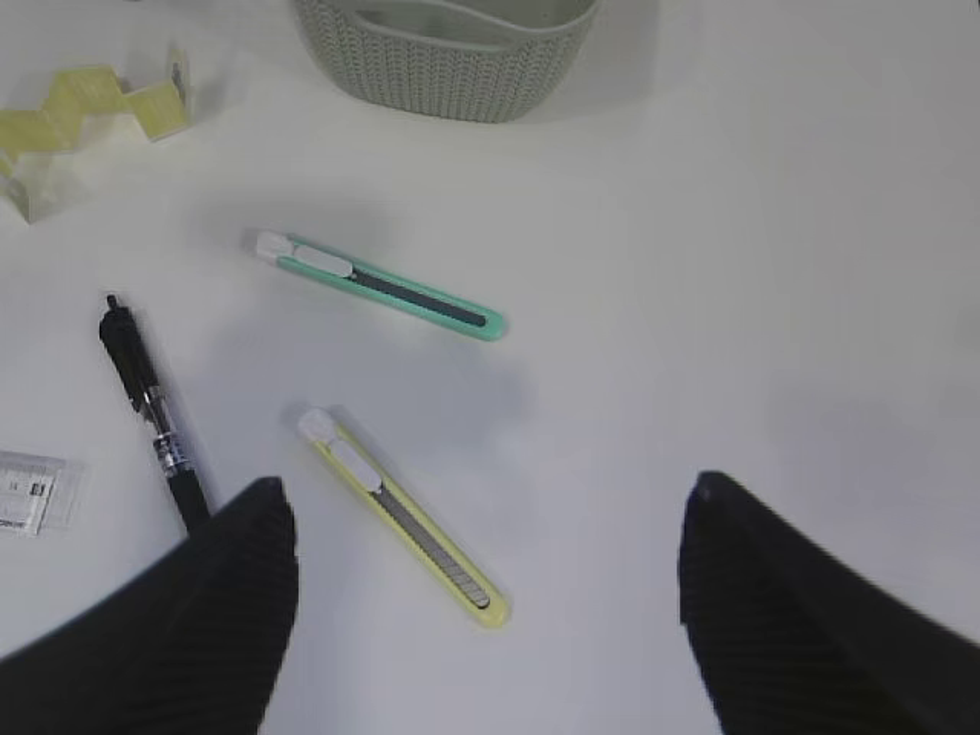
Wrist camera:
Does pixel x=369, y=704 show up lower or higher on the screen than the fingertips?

Lower.

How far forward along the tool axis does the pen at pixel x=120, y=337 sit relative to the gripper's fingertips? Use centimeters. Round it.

22 cm.

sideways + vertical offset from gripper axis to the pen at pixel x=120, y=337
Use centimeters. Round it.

Left: 16 cm, down: 7 cm.

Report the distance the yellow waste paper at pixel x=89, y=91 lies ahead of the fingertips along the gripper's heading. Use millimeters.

297 mm.

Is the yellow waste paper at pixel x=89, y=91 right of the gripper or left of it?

Left.

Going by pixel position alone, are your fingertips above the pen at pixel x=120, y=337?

No.

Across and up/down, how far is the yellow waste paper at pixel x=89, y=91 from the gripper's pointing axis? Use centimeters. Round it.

Left: 19 cm, up: 3 cm.

